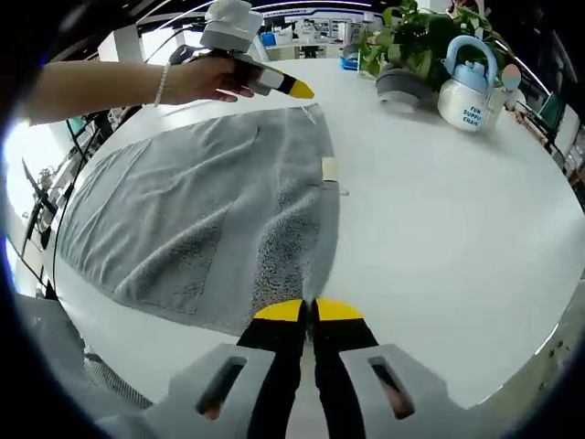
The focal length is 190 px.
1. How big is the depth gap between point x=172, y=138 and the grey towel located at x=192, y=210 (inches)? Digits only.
4.5
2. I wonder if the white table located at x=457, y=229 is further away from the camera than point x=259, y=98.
No.
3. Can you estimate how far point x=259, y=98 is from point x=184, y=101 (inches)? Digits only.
8.7
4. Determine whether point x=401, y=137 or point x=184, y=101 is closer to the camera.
point x=184, y=101
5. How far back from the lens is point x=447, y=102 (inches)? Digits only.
9.8
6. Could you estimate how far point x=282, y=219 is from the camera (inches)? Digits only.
6.4
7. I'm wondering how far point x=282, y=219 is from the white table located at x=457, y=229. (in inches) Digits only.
6.6
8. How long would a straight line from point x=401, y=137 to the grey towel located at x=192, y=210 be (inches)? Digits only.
11.2
